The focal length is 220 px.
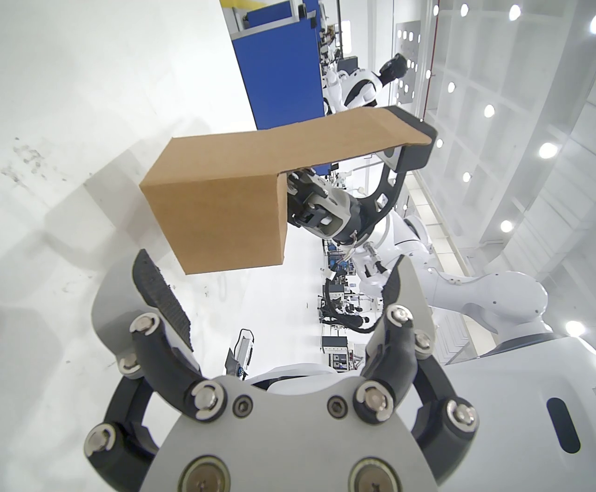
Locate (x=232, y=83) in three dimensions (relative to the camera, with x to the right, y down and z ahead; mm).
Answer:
(-98, -282, 362)

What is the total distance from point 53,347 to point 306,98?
104.3 cm

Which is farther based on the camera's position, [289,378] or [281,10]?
[281,10]

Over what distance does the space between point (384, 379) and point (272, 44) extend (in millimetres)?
1047

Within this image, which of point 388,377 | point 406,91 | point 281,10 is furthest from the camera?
point 406,91

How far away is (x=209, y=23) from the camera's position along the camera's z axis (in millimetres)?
295

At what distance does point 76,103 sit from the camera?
13.5 centimetres

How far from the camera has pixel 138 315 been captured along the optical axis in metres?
0.073

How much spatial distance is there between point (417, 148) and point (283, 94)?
2.971 ft

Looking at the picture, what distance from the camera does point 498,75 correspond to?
410.5 centimetres

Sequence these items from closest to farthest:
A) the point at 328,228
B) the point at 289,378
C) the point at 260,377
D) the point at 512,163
1. the point at 328,228
2. the point at 289,378
3. the point at 260,377
4. the point at 512,163

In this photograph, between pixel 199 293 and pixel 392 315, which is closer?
pixel 392 315

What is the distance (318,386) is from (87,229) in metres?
0.418

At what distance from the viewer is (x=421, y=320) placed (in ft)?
0.280

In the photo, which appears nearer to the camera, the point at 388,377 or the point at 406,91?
the point at 388,377

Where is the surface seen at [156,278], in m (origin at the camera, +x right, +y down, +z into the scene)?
(-0.056, 0.011, 0.091)

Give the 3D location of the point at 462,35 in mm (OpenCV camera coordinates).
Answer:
(4055, -5109, 4659)

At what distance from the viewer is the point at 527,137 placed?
12.769ft

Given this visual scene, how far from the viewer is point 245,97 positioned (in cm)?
41.4

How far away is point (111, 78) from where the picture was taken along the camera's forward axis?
0.159 m

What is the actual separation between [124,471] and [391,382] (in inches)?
2.99

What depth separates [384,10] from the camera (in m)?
5.104

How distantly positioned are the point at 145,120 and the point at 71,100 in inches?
2.55
